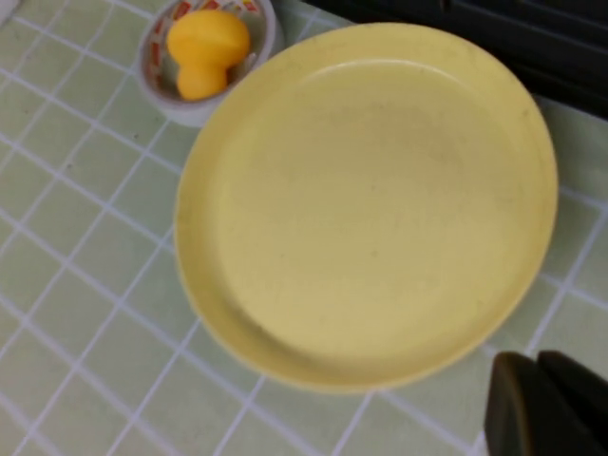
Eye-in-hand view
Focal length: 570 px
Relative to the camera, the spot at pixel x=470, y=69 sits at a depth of 0.29 meters.
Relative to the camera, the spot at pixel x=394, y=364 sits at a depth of 0.26 meters.
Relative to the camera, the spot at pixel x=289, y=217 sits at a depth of 0.31 meters.
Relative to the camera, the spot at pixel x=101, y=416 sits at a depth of 0.30 meters.
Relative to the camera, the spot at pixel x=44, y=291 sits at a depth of 0.34 meters.
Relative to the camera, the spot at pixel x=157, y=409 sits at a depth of 0.29 meters.
